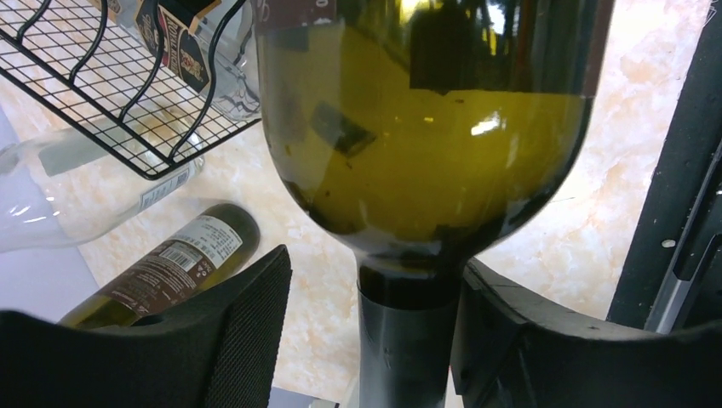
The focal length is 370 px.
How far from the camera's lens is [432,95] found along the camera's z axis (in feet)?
0.209

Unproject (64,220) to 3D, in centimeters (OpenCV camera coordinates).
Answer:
(-23.0, 1.3, 27.7)

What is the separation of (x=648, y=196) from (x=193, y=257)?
1.280 feet

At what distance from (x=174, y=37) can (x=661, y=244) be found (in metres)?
0.412

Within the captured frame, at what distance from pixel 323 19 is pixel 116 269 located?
632 millimetres

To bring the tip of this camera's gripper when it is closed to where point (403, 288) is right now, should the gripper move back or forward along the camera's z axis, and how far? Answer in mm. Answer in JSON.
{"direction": "back", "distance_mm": 60}

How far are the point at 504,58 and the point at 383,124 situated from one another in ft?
0.076

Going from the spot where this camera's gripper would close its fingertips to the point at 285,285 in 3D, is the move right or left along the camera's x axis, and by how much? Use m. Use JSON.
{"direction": "left", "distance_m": 0.031}

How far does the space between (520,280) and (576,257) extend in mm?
55

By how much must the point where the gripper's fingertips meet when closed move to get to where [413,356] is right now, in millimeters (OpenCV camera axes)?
(12, 21, -54)

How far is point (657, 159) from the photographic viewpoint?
10.67 inches

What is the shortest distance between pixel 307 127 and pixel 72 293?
673 millimetres

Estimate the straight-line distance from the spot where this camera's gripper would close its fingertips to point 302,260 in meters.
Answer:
0.292

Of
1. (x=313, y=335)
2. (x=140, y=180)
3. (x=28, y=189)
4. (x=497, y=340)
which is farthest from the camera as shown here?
(x=313, y=335)

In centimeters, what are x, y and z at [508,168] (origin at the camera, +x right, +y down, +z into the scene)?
(2.7, -0.7, 7.0)

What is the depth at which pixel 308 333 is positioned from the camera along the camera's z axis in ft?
1.607

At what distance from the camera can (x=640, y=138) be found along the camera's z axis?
26.8 cm

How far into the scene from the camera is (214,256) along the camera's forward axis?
1.159 ft

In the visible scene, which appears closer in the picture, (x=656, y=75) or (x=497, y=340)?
(x=497, y=340)

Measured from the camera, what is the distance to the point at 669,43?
9.34 inches

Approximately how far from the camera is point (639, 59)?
0.246 m

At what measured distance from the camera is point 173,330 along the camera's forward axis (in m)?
0.062

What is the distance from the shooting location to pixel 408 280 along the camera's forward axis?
0.289 ft

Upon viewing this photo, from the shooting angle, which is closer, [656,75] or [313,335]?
[656,75]

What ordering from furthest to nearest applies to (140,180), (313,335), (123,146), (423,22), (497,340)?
(313,335), (140,180), (123,146), (497,340), (423,22)

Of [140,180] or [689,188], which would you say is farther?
[140,180]

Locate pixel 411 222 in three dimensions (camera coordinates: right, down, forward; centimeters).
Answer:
(0.9, 0.4, 7.4)
